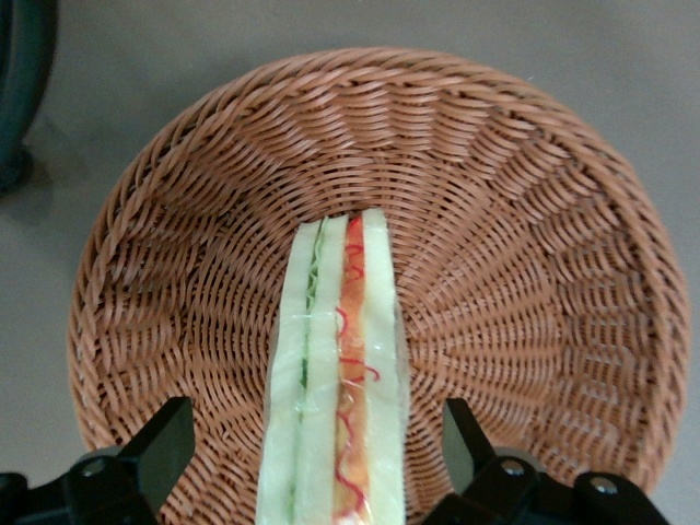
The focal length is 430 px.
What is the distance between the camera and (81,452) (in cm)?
26.7

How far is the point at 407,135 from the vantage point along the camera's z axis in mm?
216

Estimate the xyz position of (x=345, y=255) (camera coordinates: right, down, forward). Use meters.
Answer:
(-0.004, -0.006, 0.198)

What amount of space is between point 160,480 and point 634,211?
8.26 inches

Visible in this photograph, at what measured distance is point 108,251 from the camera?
0.20 metres

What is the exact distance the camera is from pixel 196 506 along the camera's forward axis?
23.4 centimetres

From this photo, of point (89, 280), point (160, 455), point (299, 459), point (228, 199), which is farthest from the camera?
point (228, 199)

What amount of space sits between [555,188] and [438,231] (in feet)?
0.20

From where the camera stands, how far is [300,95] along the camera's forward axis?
19.0 cm

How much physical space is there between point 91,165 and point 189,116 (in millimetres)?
98

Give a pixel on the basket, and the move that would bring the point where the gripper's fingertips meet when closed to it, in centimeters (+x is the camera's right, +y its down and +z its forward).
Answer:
(525, 219), offset (10.6, -7.9, 6.7)

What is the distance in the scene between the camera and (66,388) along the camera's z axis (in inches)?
10.30

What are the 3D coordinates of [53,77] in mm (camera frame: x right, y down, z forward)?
(-168, -107, 237)

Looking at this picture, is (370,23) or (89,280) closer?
(89,280)

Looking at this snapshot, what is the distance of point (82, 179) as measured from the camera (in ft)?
0.80

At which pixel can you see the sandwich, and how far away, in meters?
(338, 383), 0.160 meters

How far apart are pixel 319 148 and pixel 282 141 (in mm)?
21

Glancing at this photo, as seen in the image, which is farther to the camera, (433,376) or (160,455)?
(433,376)

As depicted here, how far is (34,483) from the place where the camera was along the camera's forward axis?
0.27 m
